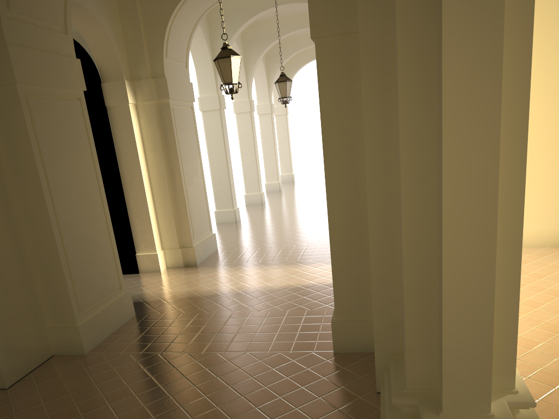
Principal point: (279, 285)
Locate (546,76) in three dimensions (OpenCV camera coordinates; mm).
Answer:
(4734, -3723, 8486)

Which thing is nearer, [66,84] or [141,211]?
[66,84]

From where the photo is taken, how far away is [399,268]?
4.53 metres

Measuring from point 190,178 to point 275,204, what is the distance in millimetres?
8220

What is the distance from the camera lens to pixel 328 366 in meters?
5.67

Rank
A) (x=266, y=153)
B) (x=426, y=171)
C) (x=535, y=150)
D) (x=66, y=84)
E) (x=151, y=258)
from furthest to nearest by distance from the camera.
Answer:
(x=266, y=153)
(x=151, y=258)
(x=535, y=150)
(x=66, y=84)
(x=426, y=171)

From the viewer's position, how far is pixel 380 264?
4555mm

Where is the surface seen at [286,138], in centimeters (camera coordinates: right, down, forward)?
(37, -800, 2592)

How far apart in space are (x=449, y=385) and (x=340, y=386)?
5.68 feet

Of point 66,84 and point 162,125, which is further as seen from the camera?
point 162,125

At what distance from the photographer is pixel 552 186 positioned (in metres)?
9.04

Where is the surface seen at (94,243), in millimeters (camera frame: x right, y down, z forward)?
(-2768, -638, 7140)

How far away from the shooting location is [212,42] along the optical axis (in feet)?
46.9

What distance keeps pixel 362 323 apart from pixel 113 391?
3.07m

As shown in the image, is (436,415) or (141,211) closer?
(436,415)

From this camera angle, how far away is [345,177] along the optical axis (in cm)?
533

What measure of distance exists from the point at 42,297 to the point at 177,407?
2.90 m

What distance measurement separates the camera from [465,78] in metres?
2.95

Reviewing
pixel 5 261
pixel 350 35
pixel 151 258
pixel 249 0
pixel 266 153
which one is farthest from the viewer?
pixel 266 153

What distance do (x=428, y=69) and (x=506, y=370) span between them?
2.39 meters

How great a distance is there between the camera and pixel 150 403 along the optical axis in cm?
528

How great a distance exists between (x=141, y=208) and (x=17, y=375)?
5084 mm

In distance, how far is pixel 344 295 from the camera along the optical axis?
5.78 m
